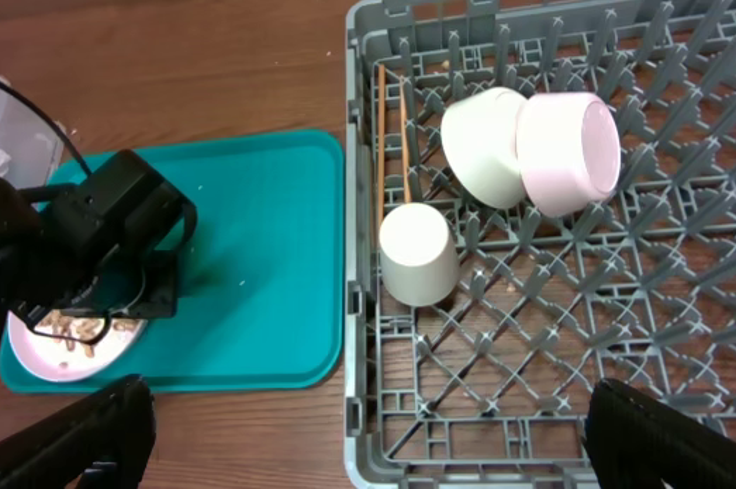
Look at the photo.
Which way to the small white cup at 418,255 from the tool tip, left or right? right
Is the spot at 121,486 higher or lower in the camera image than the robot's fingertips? lower
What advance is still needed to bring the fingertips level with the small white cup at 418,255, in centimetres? 25.1
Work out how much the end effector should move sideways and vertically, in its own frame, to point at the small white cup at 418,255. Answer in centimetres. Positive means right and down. (3.8, 9.4)
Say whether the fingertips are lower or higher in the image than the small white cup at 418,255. lower
